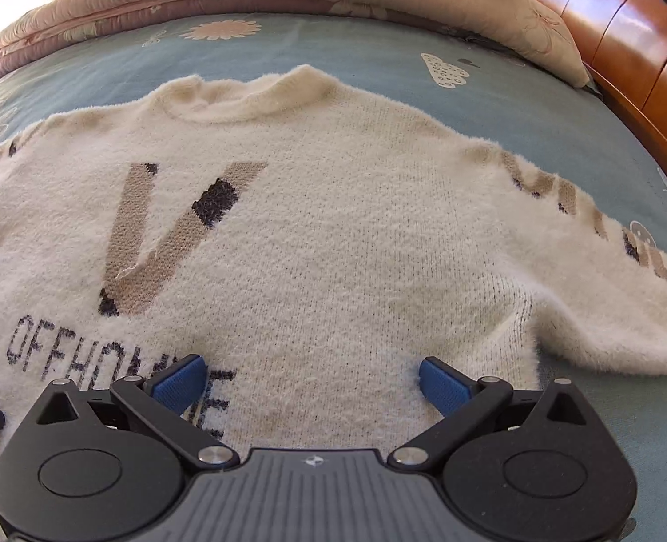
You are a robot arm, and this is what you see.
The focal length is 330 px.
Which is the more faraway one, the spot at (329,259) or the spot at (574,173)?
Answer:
spot at (574,173)
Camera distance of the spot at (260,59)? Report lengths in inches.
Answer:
14.0
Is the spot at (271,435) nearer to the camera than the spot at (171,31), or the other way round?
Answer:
spot at (271,435)
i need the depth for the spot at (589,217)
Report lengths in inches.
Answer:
9.0
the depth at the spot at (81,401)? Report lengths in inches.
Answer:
2.5
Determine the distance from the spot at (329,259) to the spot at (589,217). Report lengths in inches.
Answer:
9.5
